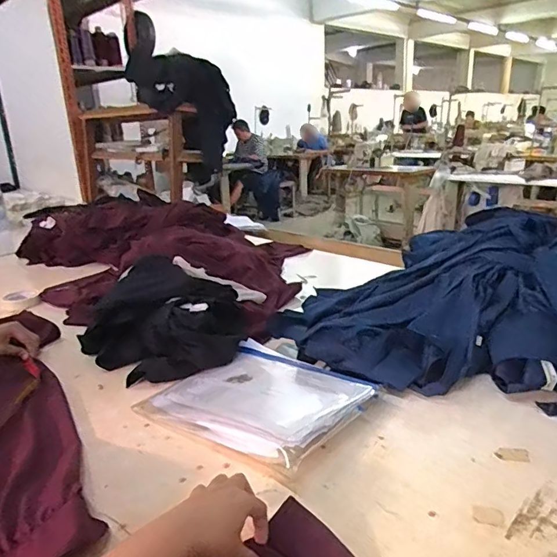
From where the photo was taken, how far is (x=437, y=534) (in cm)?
50.2

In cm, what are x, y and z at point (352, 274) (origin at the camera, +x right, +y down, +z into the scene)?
(24.5, -1.4, 154.2)

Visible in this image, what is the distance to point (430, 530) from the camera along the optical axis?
0.51 meters

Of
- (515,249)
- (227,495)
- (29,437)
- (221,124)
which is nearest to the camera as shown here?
(227,495)

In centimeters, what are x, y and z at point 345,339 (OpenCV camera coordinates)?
(11.7, 10.5, 80.9)

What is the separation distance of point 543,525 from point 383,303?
1.504ft

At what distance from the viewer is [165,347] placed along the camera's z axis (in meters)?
0.85

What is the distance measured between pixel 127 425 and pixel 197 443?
13.0 centimetres

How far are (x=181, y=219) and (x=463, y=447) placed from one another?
1193 mm

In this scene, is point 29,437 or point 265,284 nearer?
point 29,437

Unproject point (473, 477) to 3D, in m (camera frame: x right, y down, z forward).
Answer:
(0.242, 0.248, 0.577)

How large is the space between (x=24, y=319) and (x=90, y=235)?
1.730 feet

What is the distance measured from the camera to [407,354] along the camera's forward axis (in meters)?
0.80

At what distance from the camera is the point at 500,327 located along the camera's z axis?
0.77 metres

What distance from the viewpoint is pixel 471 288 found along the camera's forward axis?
2.711 ft

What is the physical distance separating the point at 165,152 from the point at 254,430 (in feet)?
6.12

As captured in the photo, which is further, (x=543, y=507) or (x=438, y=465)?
(x=438, y=465)

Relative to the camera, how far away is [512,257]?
84.5 cm

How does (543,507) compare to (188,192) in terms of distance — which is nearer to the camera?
(543,507)

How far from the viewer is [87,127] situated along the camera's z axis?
2634 millimetres

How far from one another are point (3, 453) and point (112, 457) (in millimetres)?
157

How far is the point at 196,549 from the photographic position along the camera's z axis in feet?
1.33

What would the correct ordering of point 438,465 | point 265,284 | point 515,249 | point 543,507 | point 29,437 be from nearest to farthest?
point 543,507, point 438,465, point 29,437, point 515,249, point 265,284
